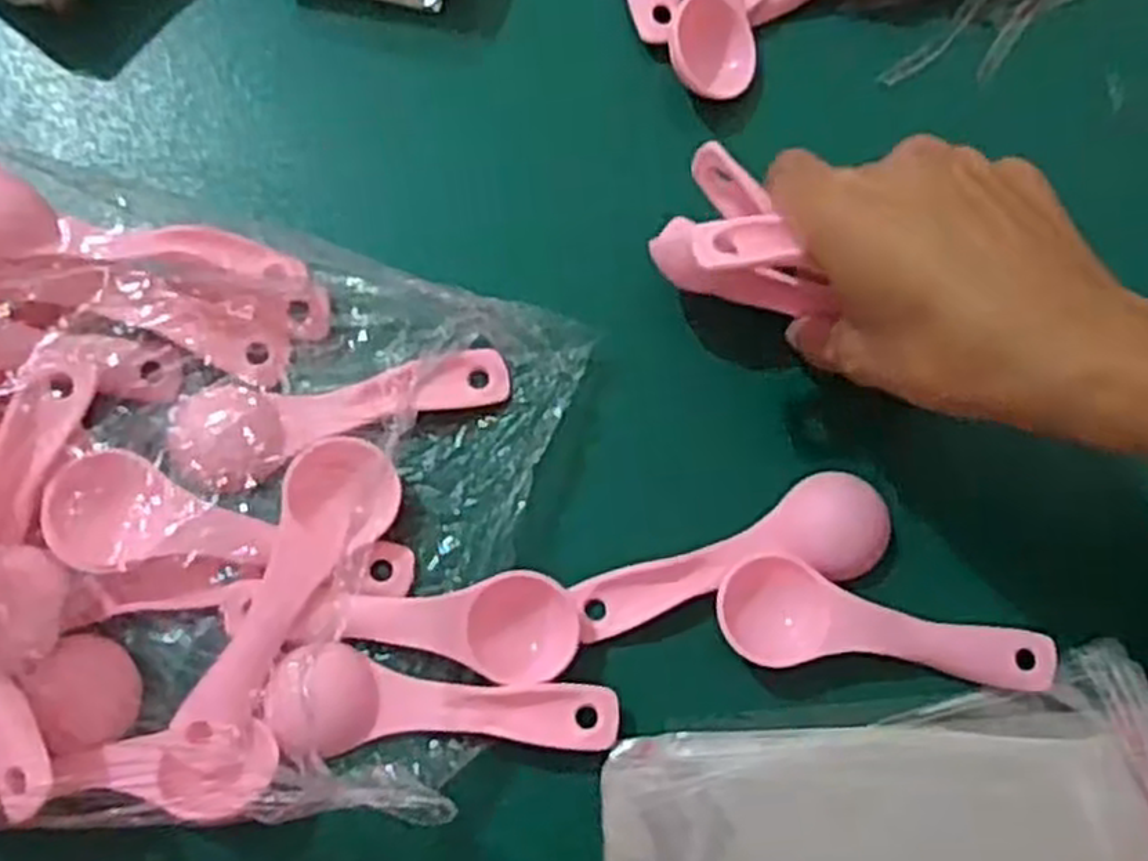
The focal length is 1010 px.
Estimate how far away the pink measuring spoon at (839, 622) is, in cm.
33.2
